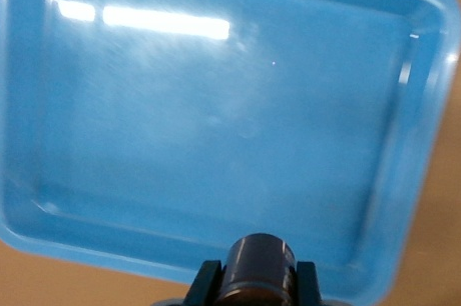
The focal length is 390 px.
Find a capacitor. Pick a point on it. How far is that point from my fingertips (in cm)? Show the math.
Where the fingertips would meet: at (257, 297), depth: about 16.4 cm
Capacitor: at (255, 300), depth: about 12.3 cm
Ahead = object depth - fingertip depth = 12.3 - 16.4 = -4.1 cm
Right of the fingertips: about 0.2 cm
Down from the fingertips: about -1.5 cm
Distance = sqrt(ahead^2 + right^2 + down^2) = sqrt((-4.1)^2 + 0.2^2 + (-1.5)^2) = 4.4 cm
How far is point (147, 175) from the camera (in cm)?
32.7
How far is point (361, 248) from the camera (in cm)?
33.5
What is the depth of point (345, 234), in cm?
33.6
